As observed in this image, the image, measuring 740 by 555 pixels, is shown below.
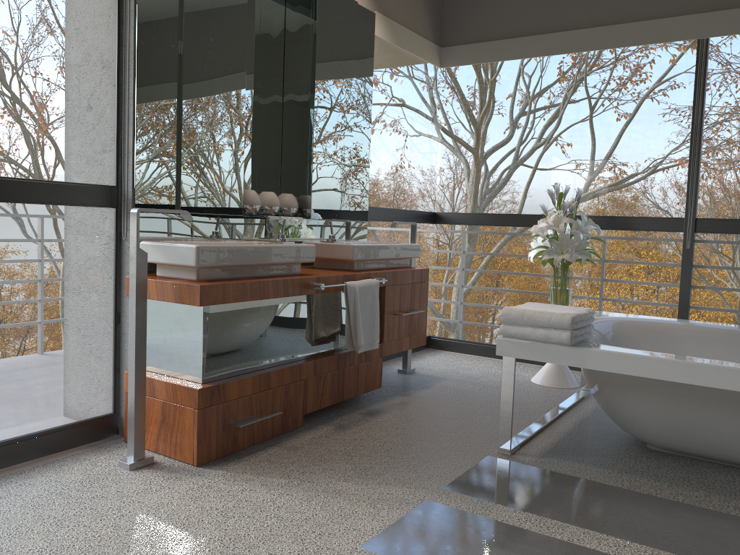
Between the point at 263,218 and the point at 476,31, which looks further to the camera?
the point at 476,31

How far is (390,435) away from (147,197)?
1509mm

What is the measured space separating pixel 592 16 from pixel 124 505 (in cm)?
402

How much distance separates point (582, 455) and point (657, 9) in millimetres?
2932

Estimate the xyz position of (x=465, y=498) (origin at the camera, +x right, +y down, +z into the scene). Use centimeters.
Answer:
(34, 81, 228)

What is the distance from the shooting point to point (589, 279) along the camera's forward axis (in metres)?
7.89

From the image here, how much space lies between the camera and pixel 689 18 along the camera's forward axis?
3.97m

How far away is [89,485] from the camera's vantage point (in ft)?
7.43

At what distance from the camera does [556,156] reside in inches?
256

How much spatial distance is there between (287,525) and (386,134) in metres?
5.03

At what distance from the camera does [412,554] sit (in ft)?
6.15

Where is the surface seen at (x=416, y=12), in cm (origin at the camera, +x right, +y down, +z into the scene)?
(33, -184, 456)

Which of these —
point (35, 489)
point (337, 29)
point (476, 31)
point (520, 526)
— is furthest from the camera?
point (476, 31)

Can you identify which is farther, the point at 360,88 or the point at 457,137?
the point at 457,137

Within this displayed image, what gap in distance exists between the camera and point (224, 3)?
9.88 feet

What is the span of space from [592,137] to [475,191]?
3244mm

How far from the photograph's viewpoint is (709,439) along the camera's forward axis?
103 inches

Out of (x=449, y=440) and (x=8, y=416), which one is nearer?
(x=449, y=440)

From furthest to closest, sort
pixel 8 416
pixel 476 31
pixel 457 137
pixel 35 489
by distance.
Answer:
pixel 457 137 > pixel 8 416 > pixel 476 31 > pixel 35 489

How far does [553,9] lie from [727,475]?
3.22 meters

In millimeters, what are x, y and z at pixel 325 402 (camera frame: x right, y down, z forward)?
(-219, 648, 3152)

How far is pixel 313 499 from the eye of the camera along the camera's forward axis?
222 centimetres

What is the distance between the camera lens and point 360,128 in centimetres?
405
